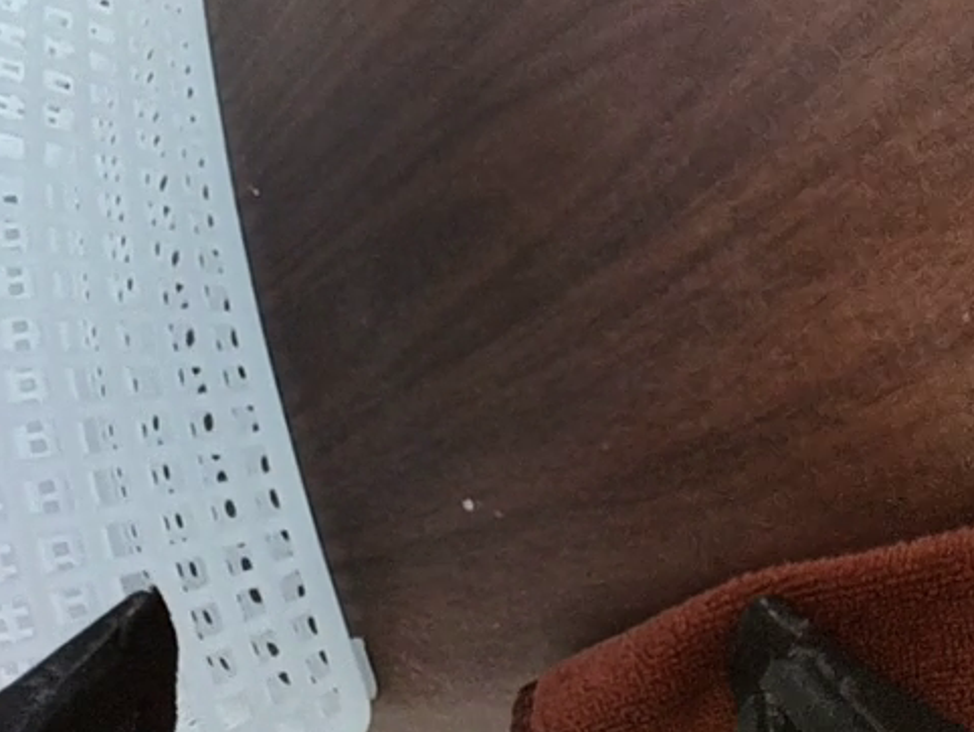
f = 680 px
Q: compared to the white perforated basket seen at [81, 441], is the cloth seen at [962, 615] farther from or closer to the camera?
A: closer
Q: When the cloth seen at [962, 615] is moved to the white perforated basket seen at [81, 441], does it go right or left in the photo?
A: left
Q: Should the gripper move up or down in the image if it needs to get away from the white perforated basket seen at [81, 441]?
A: down
